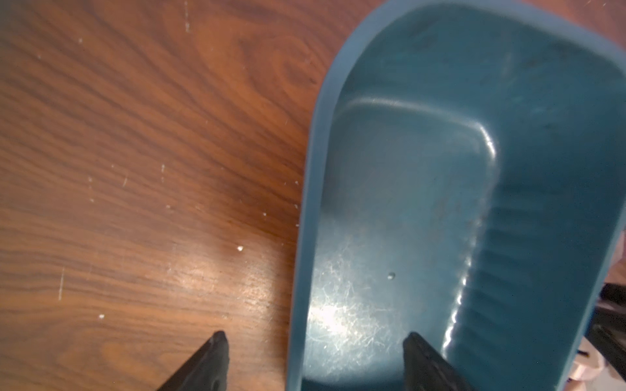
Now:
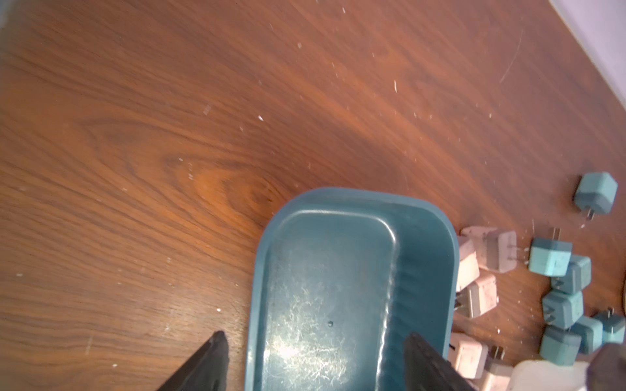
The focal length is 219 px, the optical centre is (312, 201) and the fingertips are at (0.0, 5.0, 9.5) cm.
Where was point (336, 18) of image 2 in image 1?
out of view
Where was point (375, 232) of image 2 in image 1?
[463, 147]
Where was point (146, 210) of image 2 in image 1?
[120, 82]
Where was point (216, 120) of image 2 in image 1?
out of view
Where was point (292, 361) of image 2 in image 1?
[339, 322]
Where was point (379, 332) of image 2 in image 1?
[454, 290]
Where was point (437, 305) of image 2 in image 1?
[574, 252]
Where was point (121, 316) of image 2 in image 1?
[101, 249]
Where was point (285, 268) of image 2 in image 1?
[333, 194]
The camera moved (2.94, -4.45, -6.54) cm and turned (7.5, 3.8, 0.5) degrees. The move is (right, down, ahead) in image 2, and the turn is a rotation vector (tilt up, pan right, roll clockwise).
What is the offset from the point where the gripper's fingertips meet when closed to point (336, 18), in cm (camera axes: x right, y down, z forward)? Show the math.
In image 1: out of view, so can't triangulate
Depth ~ 20.7 cm
Right of the camera ~ 2.3 cm
Down from the camera ~ -16.2 cm
From the fingertips = (right, down, depth) - fingertips = (2.3, -16.2, 20.7) - (0.0, 5.0, 9.5) = (2.3, -21.2, 11.2) cm
Would the fingertips close on that exact spot? no
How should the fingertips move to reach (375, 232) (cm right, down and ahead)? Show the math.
In image 1: (463, 147)
Lens distortion: small
Without the rotation = (463, 147) rotated by (-7.5, -3.8, -0.5) degrees = (439, 177)
Disparity in x = 439 - 375 = 64 px
Pixels from centre = 439 - 312 = 127 px
Depth = (focal length * move right - pixels from centre * move ahead) / disparity = (219 * 2.94 - 127 * (-6.54)) / 64 = (643.86 - (-830.58)) / 64 = 1474.44 / 64 = 23.0 cm
Right of the camera ~ 6.7 cm
Down from the camera ~ 3.1 cm
From the fingertips = (right, down, depth) - fingertips = (6.7, 3.1, 23.0) - (0.0, 5.0, 9.5) = (6.7, -1.9, 13.5) cm
Would the fingertips close on that exact spot? no
